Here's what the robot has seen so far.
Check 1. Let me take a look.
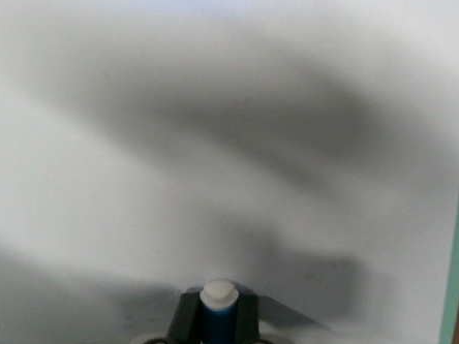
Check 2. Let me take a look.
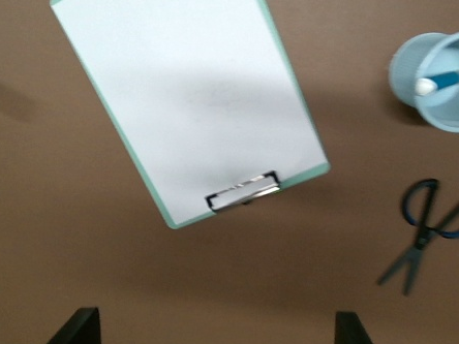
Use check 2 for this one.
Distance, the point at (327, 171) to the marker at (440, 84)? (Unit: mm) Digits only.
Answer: 165
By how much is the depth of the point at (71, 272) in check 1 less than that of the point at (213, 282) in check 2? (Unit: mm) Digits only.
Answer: 383
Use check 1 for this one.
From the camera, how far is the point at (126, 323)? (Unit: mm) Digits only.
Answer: 173
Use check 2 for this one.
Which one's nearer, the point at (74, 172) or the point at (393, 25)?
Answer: point at (393, 25)
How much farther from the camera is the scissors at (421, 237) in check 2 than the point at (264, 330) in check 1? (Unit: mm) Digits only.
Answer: 327
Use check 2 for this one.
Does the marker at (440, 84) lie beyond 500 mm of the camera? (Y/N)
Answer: N
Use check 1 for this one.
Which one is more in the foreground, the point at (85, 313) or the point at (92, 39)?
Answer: point at (92, 39)
